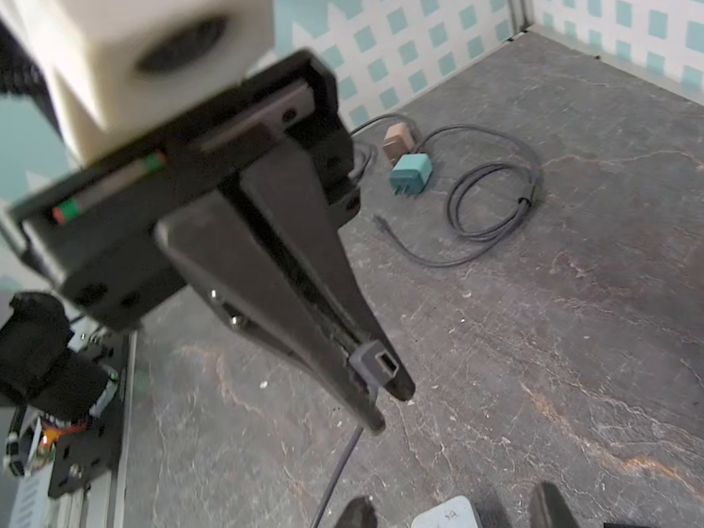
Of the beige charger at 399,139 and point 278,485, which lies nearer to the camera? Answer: Point 278,485, by the look of it.
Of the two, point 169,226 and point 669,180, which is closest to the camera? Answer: The nearer one is point 169,226.
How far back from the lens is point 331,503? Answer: 14.5 in from the camera.
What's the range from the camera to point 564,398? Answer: Maybe 12.7 in.
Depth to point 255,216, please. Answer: Maybe 5.7 in.
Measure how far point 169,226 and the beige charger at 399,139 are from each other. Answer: Best guess: 19.7 in.
